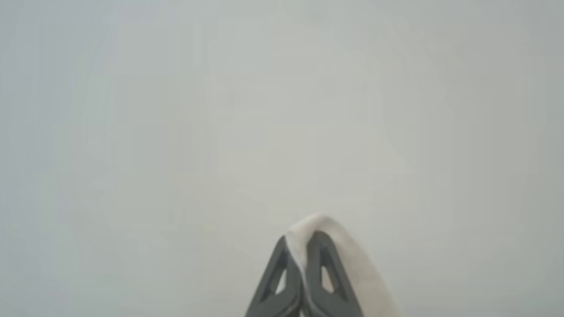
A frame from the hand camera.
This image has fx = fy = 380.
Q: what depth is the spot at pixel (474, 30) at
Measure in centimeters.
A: 42
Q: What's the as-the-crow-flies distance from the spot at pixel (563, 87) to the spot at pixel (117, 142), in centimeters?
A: 55
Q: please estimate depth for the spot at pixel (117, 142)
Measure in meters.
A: 0.54
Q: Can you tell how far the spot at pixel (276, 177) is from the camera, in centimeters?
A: 50
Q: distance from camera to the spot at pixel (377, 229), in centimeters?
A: 47
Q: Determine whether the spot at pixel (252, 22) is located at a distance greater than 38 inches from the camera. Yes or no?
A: No
